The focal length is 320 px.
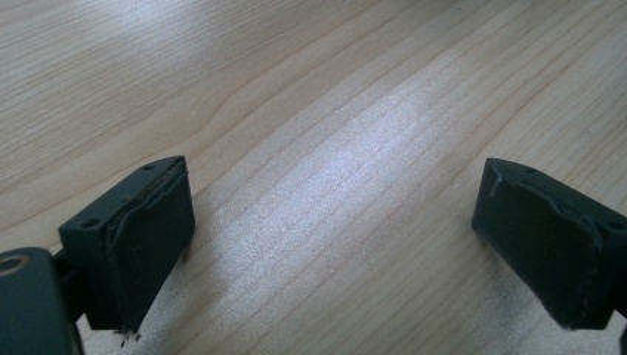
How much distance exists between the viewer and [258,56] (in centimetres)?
12.7

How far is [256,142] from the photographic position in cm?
11.1

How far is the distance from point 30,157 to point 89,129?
20mm

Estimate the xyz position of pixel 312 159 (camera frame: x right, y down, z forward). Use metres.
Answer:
(0.000, -0.006, 0.109)

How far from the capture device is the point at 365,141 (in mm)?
112

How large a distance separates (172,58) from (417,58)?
0.319ft

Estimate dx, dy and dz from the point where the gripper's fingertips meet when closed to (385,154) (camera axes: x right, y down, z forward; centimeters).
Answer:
(1.5, -1.0, -0.1)

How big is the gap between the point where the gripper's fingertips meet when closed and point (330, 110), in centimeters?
2.7

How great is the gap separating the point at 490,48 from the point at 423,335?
0.376 ft

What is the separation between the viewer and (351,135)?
11.3cm

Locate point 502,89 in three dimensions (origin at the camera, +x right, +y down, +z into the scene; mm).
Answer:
(73, -34, 123)

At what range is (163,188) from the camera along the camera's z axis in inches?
2.96

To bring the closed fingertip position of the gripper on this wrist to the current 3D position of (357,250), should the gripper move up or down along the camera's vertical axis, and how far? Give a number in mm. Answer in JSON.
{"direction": "down", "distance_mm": 20}

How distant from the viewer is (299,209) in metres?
0.102

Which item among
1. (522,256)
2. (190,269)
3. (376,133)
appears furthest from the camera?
(376,133)

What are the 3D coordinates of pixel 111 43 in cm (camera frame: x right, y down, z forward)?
(-8.1, -5.4, 12.8)

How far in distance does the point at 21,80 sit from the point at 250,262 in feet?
0.369

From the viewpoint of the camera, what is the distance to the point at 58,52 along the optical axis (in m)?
0.125

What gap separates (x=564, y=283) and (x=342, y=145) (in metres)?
0.071

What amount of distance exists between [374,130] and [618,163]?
85mm

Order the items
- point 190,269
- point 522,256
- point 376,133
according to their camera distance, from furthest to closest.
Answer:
1. point 376,133
2. point 190,269
3. point 522,256

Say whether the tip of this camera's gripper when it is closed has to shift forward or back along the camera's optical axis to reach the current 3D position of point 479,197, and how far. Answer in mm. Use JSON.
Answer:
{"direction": "back", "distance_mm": 25}

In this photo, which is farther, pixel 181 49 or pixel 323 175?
pixel 181 49

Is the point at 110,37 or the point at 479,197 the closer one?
the point at 479,197

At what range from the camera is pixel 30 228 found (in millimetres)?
97

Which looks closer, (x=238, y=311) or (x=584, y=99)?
(x=238, y=311)

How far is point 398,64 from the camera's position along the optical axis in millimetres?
127
